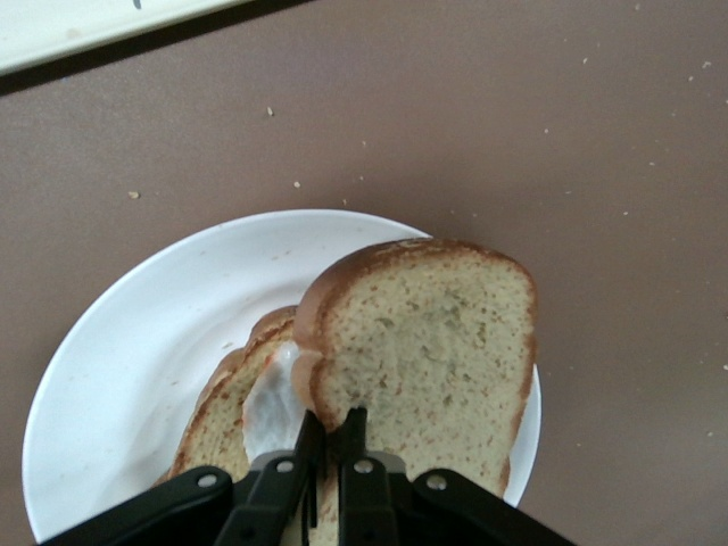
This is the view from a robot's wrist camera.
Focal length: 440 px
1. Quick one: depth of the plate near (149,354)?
0.179 meters.
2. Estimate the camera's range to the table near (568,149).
0.227 meters.
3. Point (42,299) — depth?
0.185 meters.
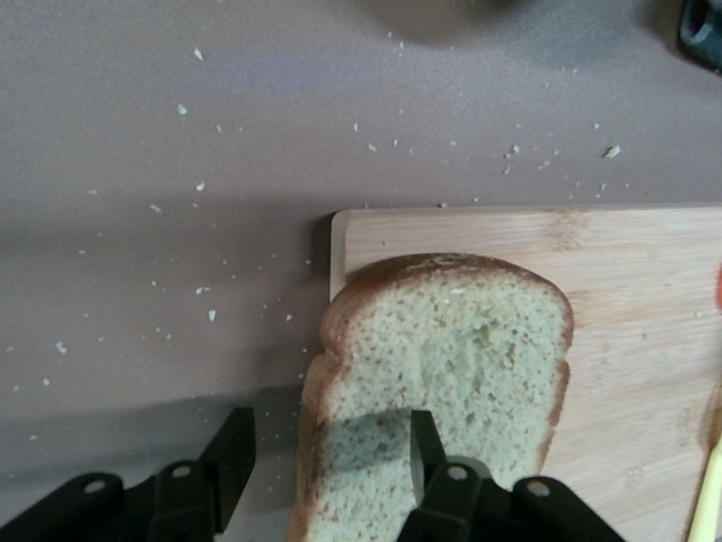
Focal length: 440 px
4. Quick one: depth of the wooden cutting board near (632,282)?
0.203 meters.
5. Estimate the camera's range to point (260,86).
0.140 meters.
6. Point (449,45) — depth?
0.157 meters.
